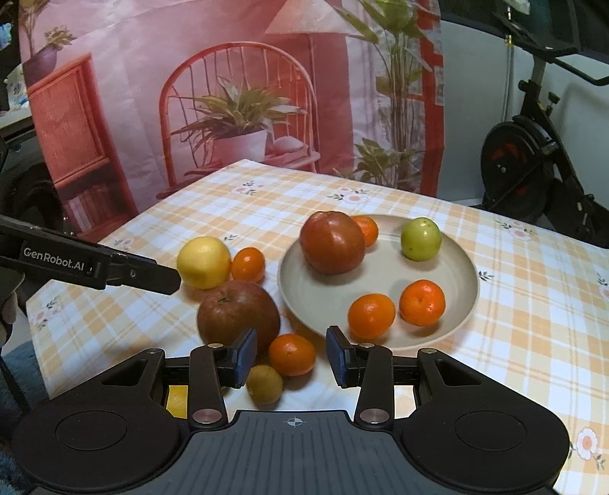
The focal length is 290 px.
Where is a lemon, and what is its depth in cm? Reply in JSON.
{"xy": [204, 260], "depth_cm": 27.7}
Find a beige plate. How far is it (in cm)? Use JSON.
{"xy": [318, 299], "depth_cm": 26.8}
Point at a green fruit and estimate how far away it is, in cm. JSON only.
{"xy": [421, 236], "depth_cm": 26.8}
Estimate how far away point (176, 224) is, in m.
0.440
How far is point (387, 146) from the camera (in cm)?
82.0
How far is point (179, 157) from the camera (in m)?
0.652
